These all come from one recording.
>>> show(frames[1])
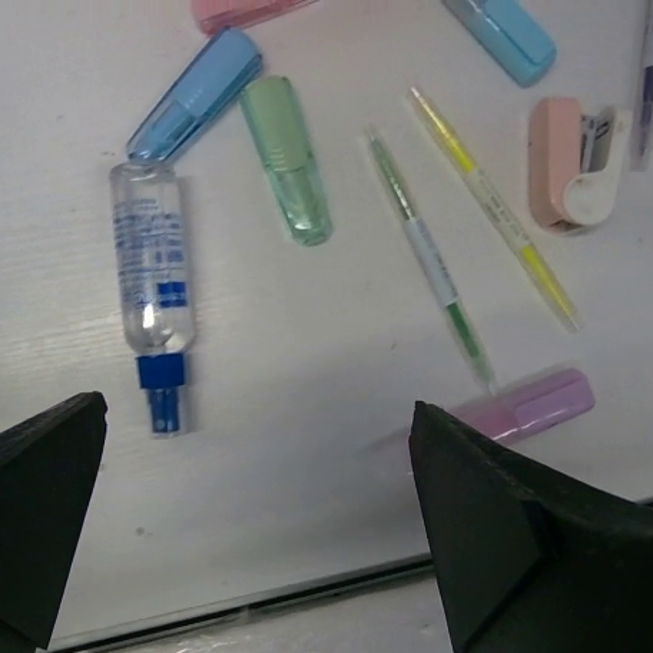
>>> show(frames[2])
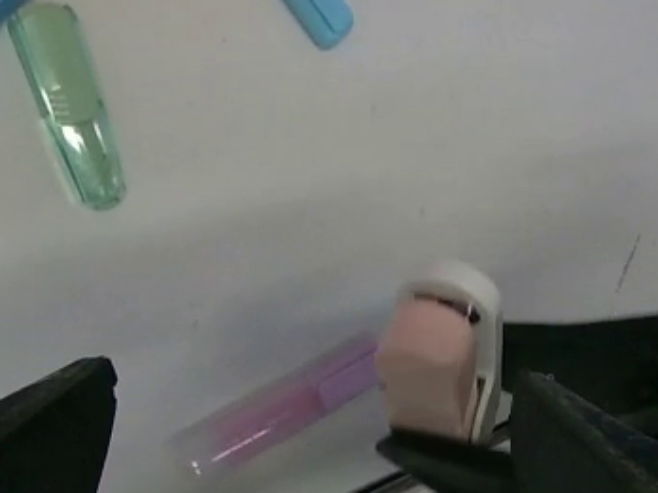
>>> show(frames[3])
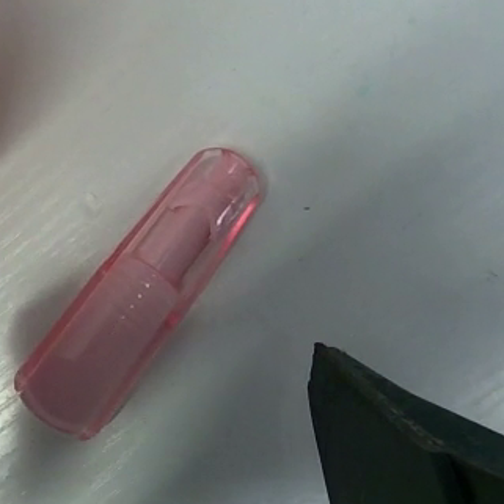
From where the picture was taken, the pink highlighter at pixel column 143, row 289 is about 6.5 in away.
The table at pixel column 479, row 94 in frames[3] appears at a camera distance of 6.3 in.
